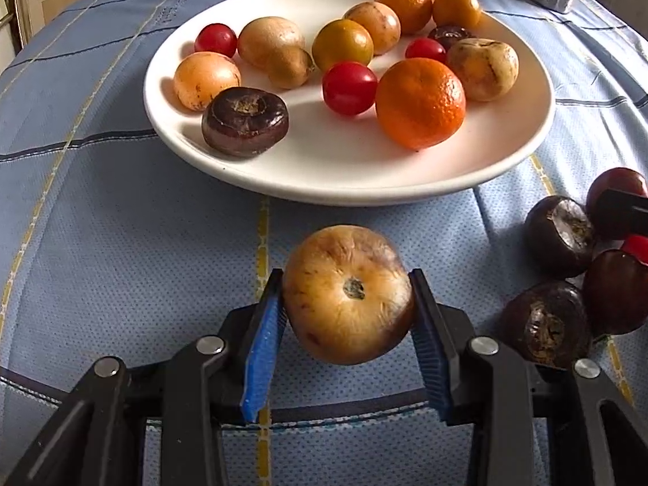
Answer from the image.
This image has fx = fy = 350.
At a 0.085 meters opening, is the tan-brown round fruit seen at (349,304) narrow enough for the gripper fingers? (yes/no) Yes.
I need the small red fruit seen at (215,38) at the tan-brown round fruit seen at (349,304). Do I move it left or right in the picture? Right.
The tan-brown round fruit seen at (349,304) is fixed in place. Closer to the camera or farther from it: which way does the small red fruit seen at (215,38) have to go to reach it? Closer.
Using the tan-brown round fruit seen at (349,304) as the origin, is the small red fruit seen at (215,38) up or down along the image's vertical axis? Up.
